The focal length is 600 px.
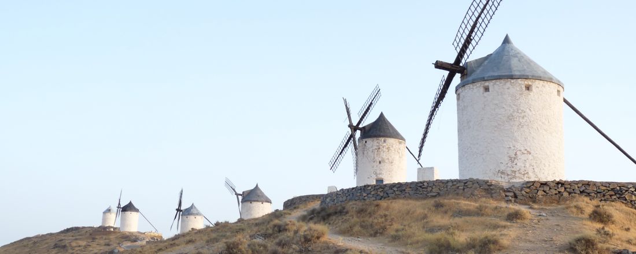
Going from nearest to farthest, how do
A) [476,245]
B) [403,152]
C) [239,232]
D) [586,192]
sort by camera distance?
[476,245], [586,192], [239,232], [403,152]

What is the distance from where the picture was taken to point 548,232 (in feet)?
49.1

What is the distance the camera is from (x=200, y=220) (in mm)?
49938

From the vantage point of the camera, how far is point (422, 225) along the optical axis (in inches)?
660

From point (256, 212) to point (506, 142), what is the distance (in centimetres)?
2497

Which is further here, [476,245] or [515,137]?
[515,137]

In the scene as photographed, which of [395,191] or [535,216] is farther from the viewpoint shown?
[395,191]

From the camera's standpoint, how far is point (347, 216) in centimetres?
1956

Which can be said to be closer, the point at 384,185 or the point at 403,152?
the point at 384,185

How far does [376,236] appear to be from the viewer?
56.3ft

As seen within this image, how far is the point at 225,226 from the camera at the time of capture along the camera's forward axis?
2622cm

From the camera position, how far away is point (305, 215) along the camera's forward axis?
22.7m

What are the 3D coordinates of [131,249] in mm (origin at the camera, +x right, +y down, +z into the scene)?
(-8074, 5320, 26062)

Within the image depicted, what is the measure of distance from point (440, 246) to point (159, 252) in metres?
11.7

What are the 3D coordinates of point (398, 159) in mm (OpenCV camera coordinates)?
(4037, 1647, 30344)

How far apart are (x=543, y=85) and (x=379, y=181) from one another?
36.4 feet

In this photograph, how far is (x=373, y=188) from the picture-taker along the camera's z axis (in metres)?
21.3

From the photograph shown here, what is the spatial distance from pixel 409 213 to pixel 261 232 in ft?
15.7

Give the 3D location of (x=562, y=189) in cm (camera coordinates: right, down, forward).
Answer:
(731, 186, 1802)

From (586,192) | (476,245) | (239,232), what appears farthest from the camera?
(239,232)

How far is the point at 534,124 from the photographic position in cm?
1989

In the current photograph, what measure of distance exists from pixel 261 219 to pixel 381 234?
9.97m

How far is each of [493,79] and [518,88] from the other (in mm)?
874
